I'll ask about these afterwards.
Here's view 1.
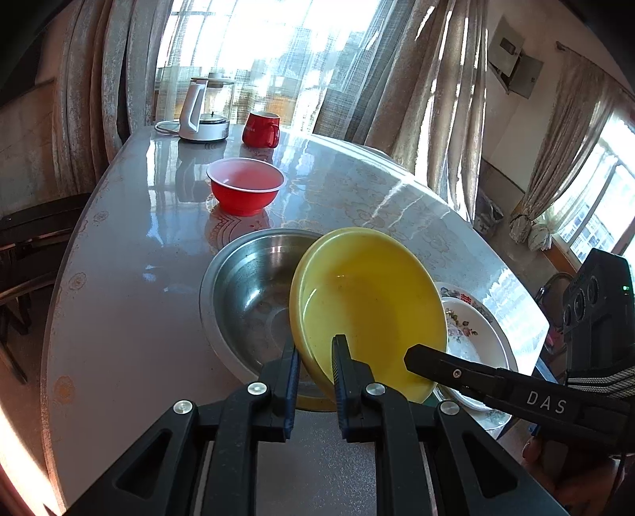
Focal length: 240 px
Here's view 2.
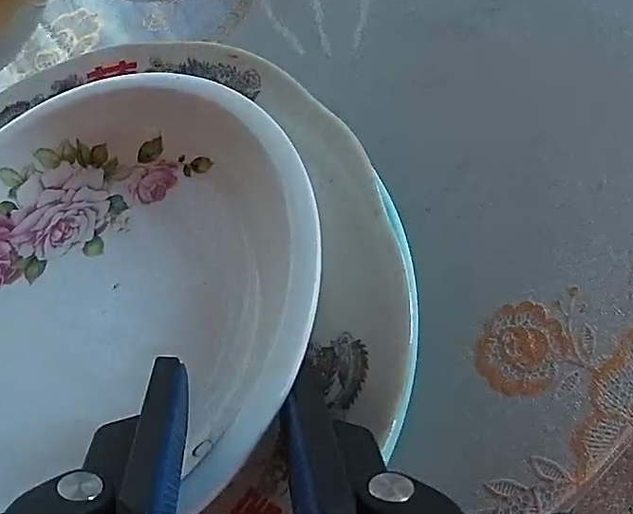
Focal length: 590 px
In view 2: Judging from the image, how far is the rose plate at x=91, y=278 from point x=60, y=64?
My estimate is 0.084 m.
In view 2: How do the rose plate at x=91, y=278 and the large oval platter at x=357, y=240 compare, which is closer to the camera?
It's the large oval platter.
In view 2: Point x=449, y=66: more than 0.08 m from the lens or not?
Yes.
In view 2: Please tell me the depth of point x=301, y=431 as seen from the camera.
Roughly 0.096 m from the viewpoint.
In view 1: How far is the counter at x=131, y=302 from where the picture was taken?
0.184 m.
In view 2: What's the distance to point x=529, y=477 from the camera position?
Depth: 0.140 m.
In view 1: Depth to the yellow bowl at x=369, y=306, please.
0.174 m.
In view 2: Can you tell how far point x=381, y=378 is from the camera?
I'd estimate 0.120 m.
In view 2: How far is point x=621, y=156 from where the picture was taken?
I'd say 0.170 m.
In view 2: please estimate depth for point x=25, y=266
0.169 m from the camera.
